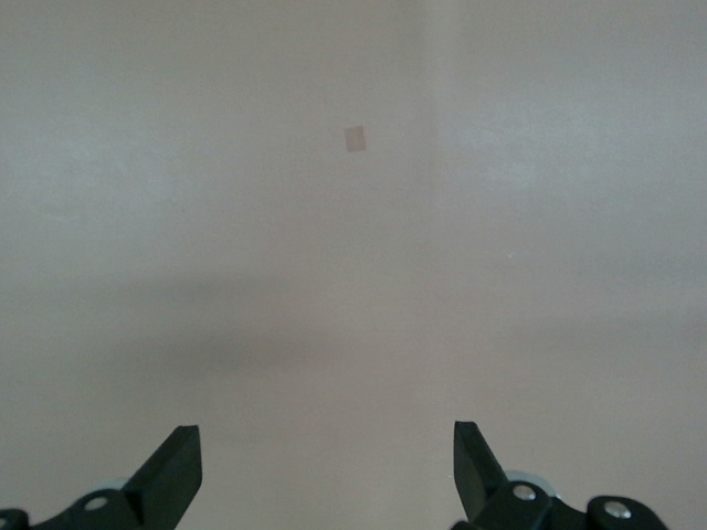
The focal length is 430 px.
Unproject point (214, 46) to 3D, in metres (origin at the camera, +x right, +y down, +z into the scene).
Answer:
(-0.167, -0.263, 0.500)

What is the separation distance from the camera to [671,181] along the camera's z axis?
52.3 centimetres

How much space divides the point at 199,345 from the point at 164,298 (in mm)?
75

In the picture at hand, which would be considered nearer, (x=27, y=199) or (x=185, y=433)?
(x=185, y=433)

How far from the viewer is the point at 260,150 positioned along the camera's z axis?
520 millimetres

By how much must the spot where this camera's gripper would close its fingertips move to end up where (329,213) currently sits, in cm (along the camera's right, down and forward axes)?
(-2.3, -13.2, 36.8)

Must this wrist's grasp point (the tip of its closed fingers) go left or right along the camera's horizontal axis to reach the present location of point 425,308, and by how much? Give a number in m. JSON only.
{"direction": "right", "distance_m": 0.099}

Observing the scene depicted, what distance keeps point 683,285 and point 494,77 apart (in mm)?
358

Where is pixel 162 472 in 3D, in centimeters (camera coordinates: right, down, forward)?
(-5.5, 5.7, 12.0)

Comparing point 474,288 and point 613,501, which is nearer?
point 613,501

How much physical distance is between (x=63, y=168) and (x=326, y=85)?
33.9cm

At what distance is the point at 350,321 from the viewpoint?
555mm

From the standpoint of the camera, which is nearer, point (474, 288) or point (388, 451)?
point (474, 288)

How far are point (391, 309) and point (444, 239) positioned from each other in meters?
0.112

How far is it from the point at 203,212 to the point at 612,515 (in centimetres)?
51.9

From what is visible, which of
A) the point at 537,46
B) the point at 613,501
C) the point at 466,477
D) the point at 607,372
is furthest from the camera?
the point at 607,372

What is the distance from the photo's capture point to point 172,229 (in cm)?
53.6

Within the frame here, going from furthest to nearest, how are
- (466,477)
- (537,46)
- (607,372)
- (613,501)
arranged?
(607,372), (537,46), (466,477), (613,501)

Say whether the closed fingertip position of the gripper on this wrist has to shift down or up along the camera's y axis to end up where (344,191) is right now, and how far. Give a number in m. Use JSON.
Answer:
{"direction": "up", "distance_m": 0.159}

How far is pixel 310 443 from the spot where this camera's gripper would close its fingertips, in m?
0.455

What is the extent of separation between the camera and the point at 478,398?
57.0cm

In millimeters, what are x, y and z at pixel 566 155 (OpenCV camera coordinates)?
(255, -140, 519)

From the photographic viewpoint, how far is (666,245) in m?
0.536

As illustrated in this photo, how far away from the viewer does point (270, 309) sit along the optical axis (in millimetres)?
552

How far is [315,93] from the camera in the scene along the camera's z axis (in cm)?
50.9

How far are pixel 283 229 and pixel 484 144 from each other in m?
0.267

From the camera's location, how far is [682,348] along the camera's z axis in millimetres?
557
